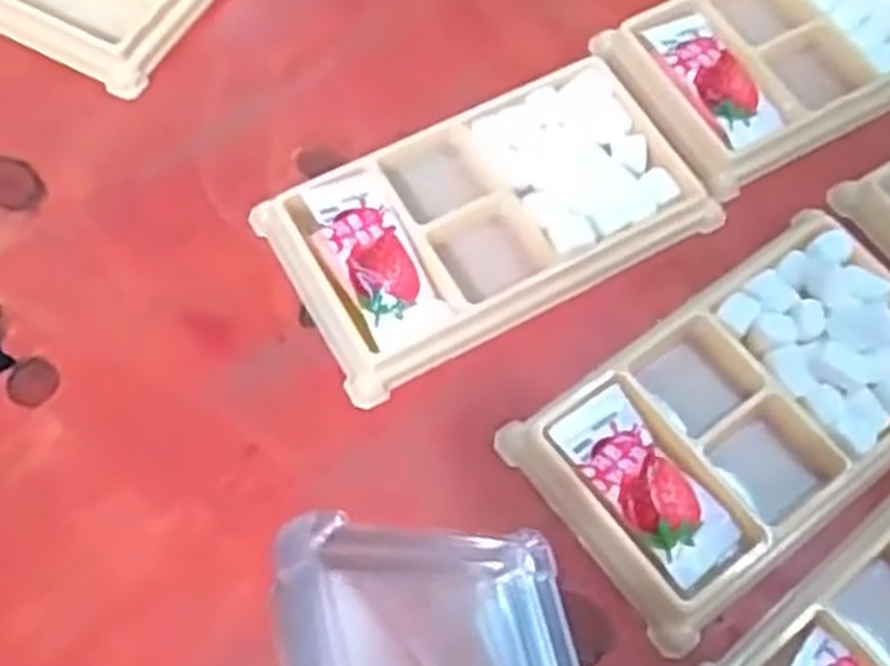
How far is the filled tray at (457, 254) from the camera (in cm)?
33.2
